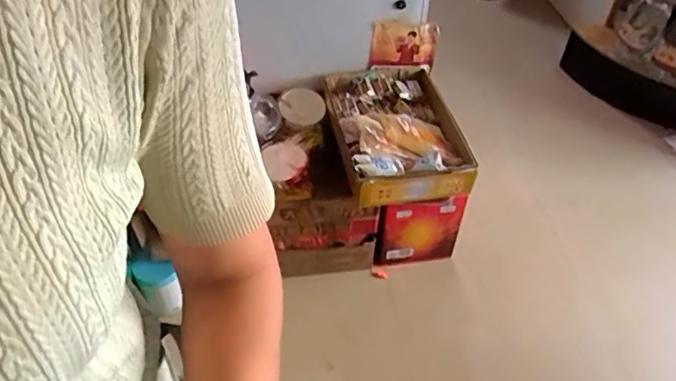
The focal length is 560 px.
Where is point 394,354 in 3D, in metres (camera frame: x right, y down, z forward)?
(0.160, 0.461, 1.573)

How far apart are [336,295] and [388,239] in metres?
0.225

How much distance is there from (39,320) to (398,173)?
1.189 m

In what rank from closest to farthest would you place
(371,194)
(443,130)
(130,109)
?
(130,109)
(371,194)
(443,130)

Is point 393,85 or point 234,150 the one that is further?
point 393,85

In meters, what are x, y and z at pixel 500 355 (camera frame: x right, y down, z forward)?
(0.466, 0.472, 1.598)

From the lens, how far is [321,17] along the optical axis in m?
1.644

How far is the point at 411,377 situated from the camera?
1534 mm

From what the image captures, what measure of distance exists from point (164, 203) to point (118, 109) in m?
0.097

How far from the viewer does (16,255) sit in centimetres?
20.6

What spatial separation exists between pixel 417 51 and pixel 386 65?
100mm

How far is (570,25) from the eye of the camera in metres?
2.467

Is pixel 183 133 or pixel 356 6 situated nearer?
pixel 183 133

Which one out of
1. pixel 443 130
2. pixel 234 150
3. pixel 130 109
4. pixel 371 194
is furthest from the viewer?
pixel 443 130

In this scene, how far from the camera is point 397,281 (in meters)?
1.735

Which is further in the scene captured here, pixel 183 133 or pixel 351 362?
pixel 351 362

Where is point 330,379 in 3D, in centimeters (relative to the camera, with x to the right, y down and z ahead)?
(-2.0, 49.6, 146.5)

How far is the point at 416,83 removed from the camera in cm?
162.2

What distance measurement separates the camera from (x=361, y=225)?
62.13 inches

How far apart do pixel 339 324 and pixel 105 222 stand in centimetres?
139.3

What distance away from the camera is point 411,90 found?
1604mm

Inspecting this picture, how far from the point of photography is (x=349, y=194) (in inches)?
57.78

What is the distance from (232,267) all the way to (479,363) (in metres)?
1.356
